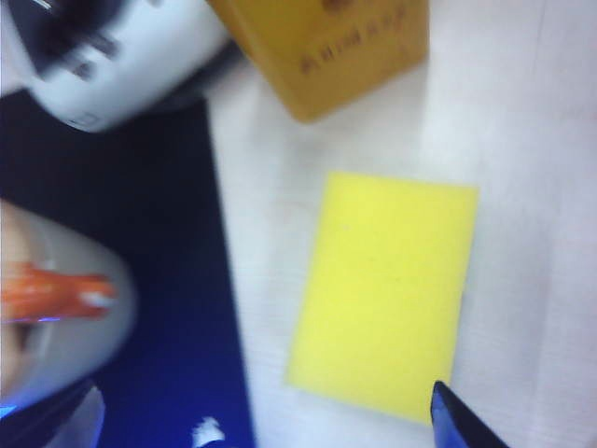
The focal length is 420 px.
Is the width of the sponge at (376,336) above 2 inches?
yep
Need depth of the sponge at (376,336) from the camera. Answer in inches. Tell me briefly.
Roughly 7.0 inches from the viewpoint.
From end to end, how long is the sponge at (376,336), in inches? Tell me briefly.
Looks like 3.8 inches.
